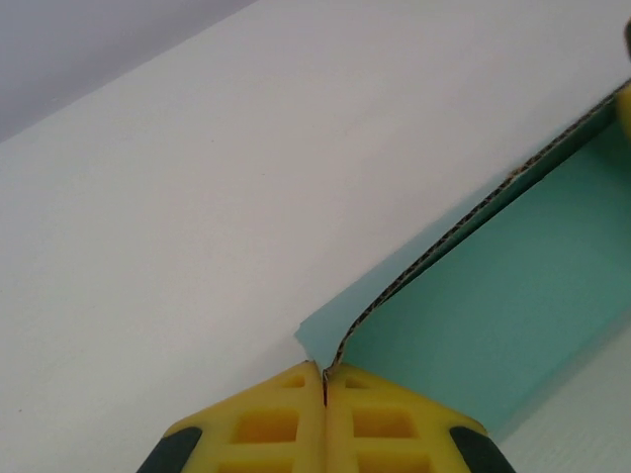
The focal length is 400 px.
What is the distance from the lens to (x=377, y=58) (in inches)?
15.98

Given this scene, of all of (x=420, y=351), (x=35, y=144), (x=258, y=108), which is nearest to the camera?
(x=420, y=351)

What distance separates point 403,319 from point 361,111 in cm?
21.0

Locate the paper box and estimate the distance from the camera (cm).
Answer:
[496, 299], 20.7 cm

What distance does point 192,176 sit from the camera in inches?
13.42

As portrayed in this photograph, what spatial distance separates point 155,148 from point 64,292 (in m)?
0.162

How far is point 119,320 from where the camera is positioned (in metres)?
0.258

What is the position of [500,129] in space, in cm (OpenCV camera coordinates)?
(14.1, -8.1, 30.3)

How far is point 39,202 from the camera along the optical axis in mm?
361

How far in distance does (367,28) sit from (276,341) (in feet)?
1.249

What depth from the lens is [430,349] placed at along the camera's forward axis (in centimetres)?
20.0

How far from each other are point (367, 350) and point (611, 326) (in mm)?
119

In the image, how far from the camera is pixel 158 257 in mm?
289

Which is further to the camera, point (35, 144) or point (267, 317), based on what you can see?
point (35, 144)

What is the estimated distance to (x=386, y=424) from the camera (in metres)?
0.072

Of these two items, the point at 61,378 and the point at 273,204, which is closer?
the point at 61,378

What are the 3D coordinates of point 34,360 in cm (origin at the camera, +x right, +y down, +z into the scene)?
(-18.2, 8.0, 25.1)

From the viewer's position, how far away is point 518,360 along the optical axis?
191mm
